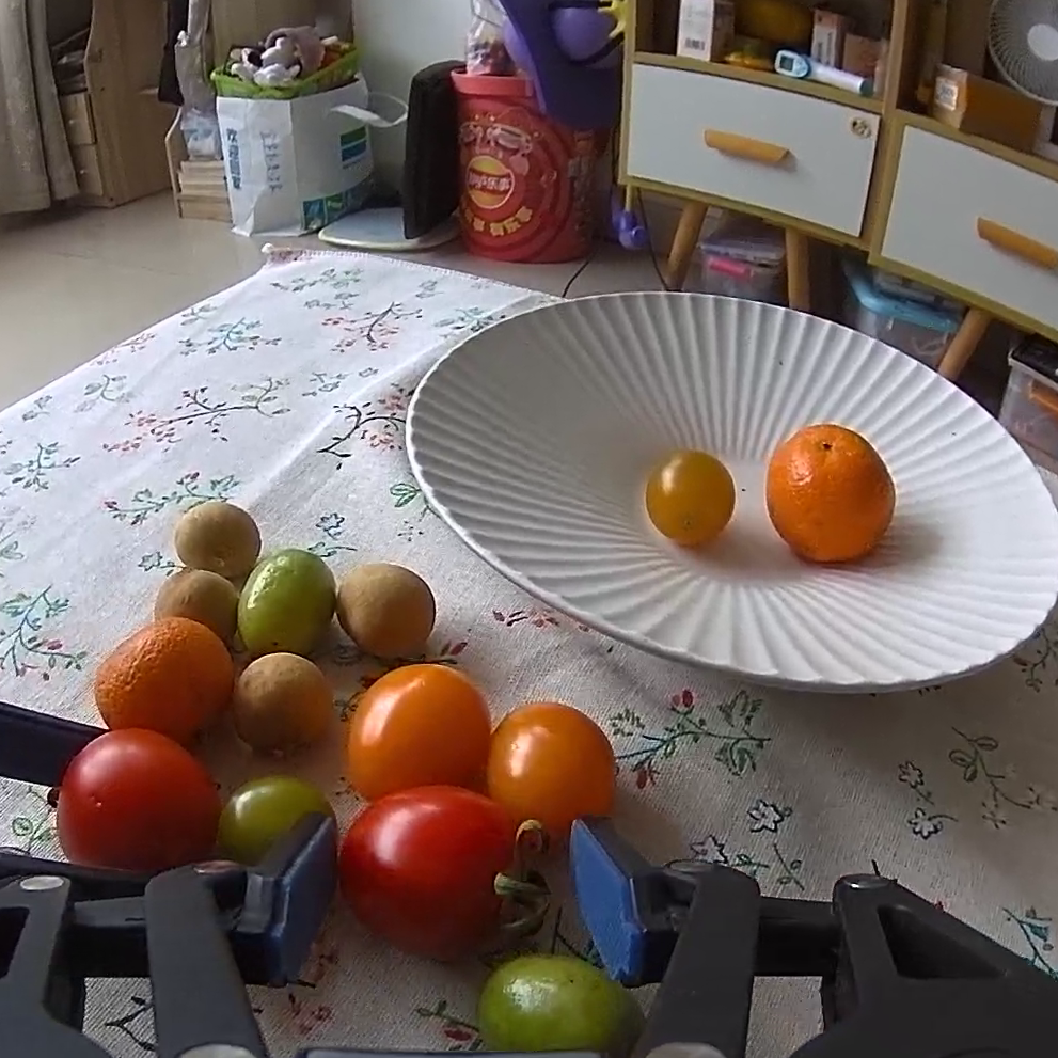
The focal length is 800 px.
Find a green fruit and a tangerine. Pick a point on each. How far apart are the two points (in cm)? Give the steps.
Green fruit: pixel (286, 604), depth ≈ 20.8 cm
Tangerine: pixel (826, 484), depth ≈ 20.9 cm
Offset in the image plane ≈ 15.7 cm
Depth offset = 20.9 − 20.8 = 0.1 cm
Straight-line distance = √(offset in the image plane² + depth offset²) = √(15.7² + 0.1²) = 15.7 cm
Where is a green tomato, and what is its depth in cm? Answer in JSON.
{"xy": [256, 817], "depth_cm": 16.1}
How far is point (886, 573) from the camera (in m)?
0.21
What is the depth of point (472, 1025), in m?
0.15
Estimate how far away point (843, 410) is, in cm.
26.1
